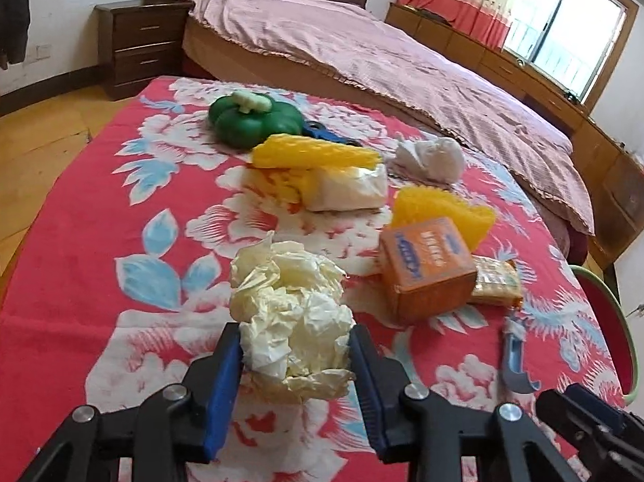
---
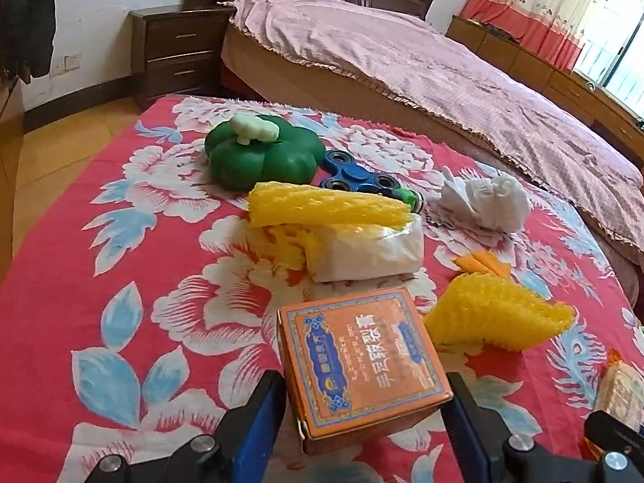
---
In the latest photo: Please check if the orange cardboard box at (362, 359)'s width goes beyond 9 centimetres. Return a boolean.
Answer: false
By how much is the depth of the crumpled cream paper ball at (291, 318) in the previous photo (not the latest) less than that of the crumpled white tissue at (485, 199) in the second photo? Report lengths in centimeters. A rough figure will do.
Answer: 15
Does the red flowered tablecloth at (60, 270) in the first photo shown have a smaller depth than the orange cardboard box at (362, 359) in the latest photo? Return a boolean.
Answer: false
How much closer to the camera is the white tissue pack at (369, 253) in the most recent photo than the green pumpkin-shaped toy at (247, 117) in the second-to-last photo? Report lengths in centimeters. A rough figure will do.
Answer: 8
